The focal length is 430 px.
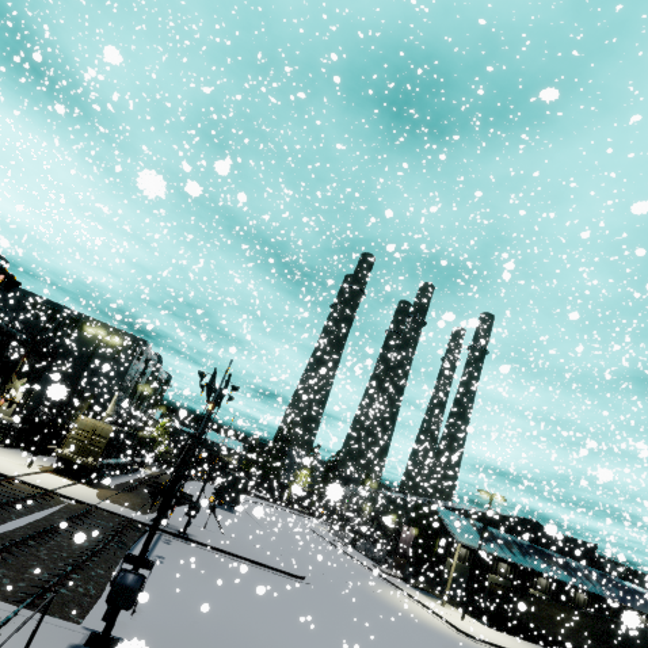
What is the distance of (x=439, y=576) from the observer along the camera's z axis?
40.6 metres

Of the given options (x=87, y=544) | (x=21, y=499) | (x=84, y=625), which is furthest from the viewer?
(x=21, y=499)

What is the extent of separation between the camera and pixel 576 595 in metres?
43.5

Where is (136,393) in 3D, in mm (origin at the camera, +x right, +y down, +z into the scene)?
(-29311, 11501, 67746)

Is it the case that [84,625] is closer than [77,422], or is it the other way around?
[84,625]

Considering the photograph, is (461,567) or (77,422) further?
(461,567)

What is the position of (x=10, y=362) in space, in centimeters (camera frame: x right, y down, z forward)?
(-2954, 400, 4126)

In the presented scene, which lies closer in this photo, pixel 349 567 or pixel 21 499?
pixel 21 499

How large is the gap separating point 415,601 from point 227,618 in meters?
24.6

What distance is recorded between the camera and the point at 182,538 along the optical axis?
79.5ft

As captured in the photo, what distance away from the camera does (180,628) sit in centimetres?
1252

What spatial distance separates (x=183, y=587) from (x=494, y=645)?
22.6 m

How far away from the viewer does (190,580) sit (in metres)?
17.4

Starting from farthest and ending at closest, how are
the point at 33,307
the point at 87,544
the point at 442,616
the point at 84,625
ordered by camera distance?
the point at 33,307
the point at 442,616
the point at 87,544
the point at 84,625

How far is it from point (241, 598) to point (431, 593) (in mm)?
30179

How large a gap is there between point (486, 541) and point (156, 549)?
3115 cm

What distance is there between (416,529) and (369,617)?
22.5 meters

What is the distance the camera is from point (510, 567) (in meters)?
42.6

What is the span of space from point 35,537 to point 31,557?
2.10 m

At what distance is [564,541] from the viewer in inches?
1769

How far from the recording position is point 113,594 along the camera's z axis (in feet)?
30.7

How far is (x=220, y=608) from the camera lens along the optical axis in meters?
15.5

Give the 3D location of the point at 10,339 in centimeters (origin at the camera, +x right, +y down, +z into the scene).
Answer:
(-3373, 210, 4735)
